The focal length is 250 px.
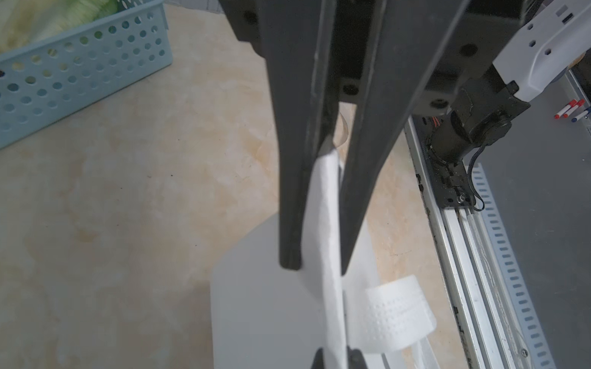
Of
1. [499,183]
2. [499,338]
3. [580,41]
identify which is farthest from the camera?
[499,183]

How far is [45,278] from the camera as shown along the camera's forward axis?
261mm

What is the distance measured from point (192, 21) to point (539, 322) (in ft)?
2.210

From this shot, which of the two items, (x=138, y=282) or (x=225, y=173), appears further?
(x=225, y=173)

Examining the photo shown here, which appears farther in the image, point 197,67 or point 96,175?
point 197,67

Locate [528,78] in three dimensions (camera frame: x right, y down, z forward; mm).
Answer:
(260, -111, 261)

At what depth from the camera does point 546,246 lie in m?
0.372

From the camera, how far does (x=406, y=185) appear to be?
377 mm

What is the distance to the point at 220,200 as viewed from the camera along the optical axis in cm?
31.9

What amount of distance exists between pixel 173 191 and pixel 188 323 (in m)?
0.137

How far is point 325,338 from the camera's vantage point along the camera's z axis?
0.060 metres

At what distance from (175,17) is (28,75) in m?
0.215

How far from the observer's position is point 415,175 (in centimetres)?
39.2

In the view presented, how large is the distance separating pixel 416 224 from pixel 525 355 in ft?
0.712

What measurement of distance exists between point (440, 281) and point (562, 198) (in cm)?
34.9

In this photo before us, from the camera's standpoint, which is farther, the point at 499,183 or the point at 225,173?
the point at 499,183

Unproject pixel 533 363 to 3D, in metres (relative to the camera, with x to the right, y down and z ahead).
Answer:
(0.322, 0.227, 0.283)

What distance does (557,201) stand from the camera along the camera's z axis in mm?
419

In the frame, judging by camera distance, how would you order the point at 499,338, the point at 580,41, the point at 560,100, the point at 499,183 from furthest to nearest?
the point at 560,100 → the point at 499,183 → the point at 499,338 → the point at 580,41

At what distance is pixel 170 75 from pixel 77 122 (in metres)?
0.118

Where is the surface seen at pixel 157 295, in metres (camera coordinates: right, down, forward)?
(-0.135, 0.106, 0.265)

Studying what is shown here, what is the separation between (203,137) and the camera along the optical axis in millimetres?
352

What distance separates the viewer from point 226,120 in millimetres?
369
